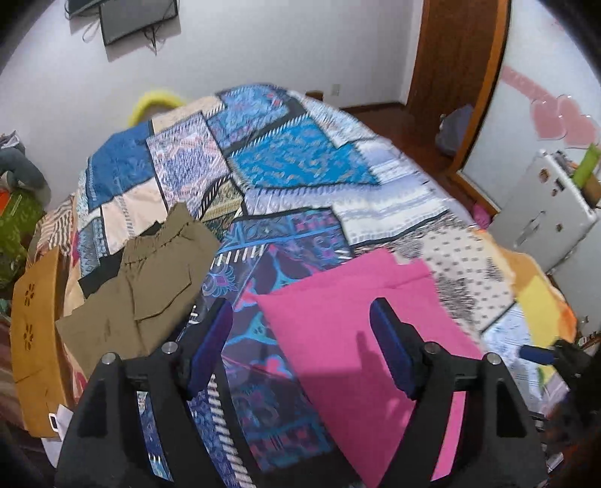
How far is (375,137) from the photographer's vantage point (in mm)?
479

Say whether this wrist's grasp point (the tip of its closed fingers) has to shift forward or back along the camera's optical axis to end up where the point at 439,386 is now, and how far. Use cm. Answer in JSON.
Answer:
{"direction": "back", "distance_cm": 8.0}

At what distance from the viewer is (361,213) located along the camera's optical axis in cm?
34.4

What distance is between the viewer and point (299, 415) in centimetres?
15.3

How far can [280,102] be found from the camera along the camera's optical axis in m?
0.516

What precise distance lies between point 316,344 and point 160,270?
0.836ft

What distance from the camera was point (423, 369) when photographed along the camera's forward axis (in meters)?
0.062

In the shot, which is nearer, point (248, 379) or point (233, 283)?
point (248, 379)

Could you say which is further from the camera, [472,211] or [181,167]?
[472,211]

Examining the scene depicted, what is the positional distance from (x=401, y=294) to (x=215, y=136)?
0.544 metres

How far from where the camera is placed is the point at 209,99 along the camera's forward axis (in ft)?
1.760

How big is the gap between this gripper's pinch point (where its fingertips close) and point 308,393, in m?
0.101

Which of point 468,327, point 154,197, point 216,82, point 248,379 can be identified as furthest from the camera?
point 216,82

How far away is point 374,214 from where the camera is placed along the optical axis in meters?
0.364

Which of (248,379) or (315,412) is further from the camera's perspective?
(248,379)

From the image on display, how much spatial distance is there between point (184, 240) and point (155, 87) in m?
1.192

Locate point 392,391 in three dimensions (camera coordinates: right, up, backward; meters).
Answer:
(0.076, -0.126, -0.153)

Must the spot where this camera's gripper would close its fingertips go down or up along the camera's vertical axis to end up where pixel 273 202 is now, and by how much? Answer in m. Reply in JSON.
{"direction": "up", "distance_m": 0.089}

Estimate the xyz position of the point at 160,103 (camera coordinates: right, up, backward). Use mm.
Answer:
(-803, 786, -951)

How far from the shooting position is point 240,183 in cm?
32.3

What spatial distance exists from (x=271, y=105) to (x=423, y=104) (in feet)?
6.317

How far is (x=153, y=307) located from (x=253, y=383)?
0.192 metres

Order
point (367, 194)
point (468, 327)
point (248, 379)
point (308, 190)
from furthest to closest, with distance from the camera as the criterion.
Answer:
1. point (367, 194)
2. point (308, 190)
3. point (468, 327)
4. point (248, 379)

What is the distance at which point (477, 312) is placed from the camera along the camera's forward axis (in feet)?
0.873

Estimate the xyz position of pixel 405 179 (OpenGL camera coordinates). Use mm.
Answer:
(210, 125, -421)

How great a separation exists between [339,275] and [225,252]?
134 millimetres

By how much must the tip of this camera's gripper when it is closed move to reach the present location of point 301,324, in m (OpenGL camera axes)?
(0.000, -0.044, -0.082)
